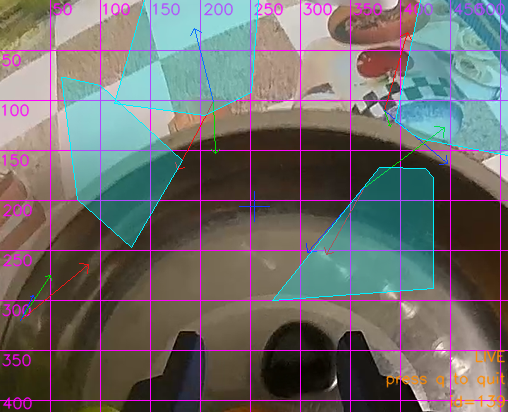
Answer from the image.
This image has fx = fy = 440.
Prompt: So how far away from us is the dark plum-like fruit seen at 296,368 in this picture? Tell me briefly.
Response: 132 mm.

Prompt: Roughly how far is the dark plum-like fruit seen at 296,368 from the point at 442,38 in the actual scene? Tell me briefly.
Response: Around 166 mm.

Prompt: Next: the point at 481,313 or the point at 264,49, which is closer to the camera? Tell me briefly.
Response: The point at 481,313 is in front.

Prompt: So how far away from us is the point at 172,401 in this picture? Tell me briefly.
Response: Roughly 86 mm.

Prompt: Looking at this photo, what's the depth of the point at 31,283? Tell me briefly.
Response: 158 mm from the camera.

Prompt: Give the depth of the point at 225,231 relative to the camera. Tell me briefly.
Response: 174 mm or so.

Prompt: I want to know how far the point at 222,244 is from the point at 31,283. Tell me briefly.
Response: It's about 81 mm.

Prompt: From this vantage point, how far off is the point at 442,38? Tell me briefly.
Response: Approximately 187 mm.

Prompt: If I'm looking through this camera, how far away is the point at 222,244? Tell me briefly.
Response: 173 mm or so.

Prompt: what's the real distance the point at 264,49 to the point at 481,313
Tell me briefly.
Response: That's roughly 157 mm.

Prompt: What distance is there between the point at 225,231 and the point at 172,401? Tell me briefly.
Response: Looks like 93 mm.

